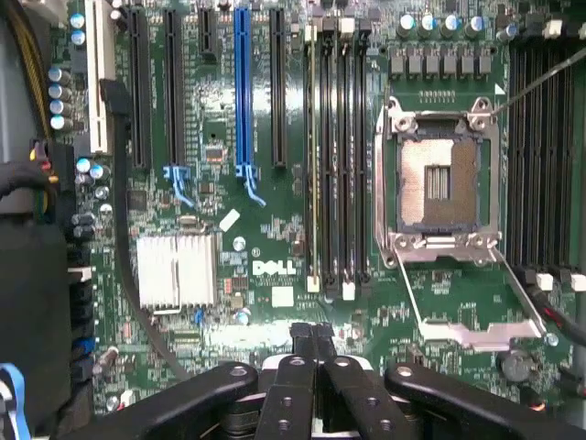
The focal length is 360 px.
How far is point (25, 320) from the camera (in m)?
0.16
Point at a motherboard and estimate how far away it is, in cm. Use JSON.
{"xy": [322, 174], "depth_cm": 21.5}
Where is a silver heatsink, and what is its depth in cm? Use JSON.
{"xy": [176, 265], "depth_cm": 21.2}
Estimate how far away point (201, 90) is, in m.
0.21
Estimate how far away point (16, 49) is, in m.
0.20
